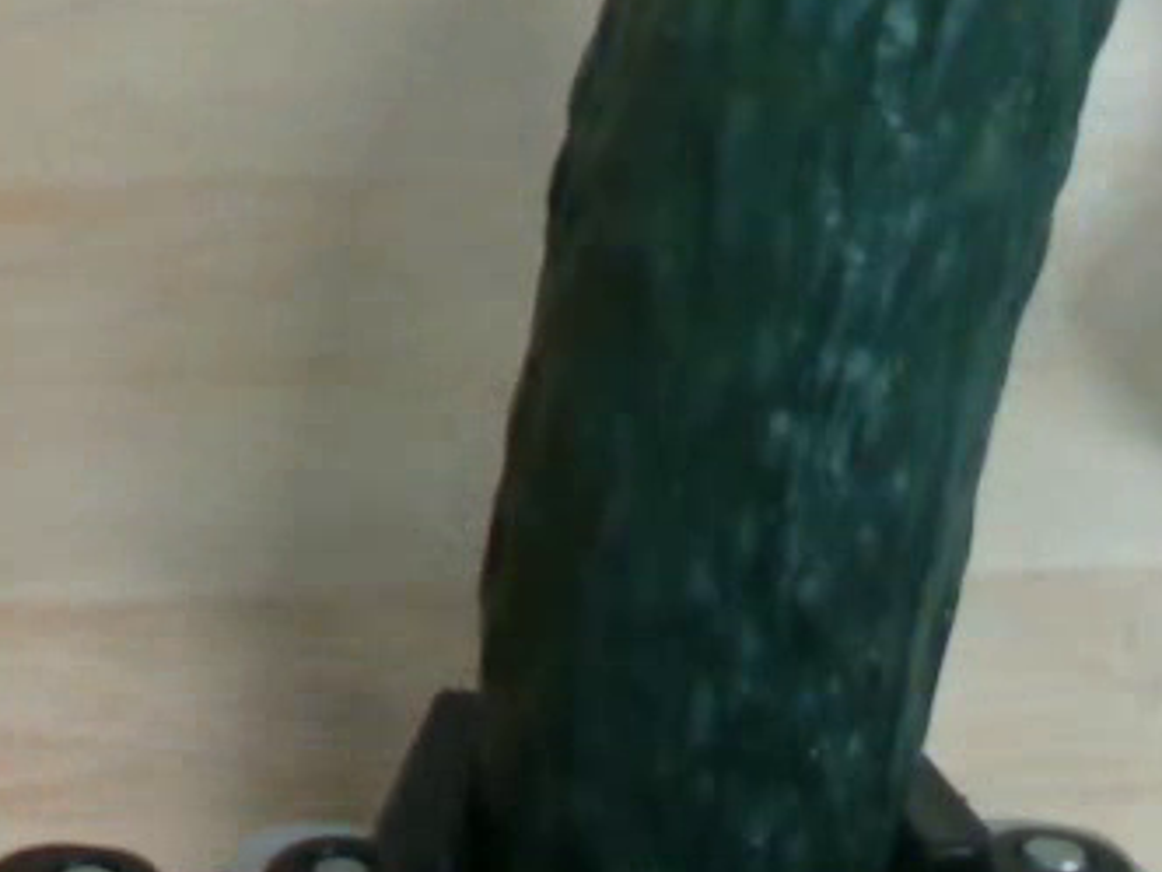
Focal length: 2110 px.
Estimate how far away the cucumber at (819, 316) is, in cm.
13.9
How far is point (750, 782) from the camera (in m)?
0.14
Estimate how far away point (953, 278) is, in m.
0.14
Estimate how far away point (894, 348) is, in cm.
13.6
